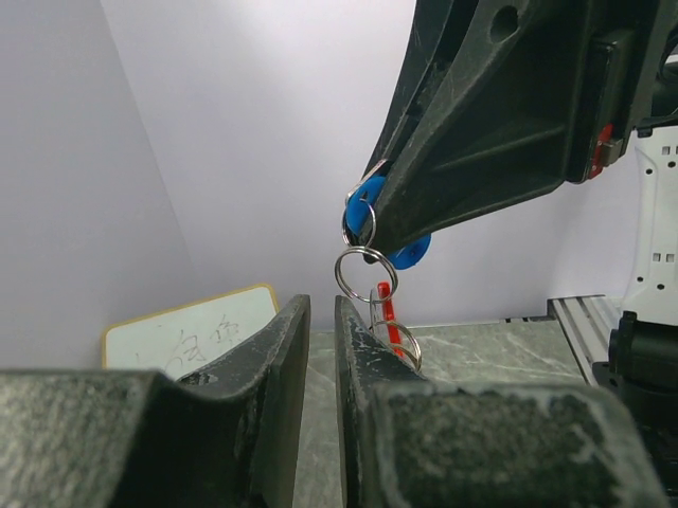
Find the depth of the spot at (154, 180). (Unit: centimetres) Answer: About 81 cm.
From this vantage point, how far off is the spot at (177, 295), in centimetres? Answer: About 86 cm.
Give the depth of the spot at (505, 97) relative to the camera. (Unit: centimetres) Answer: About 13 cm.
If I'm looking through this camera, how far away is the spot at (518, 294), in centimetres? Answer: About 76 cm.
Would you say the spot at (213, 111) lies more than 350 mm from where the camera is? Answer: Yes.
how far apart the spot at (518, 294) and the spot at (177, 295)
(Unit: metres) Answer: About 0.68 m.
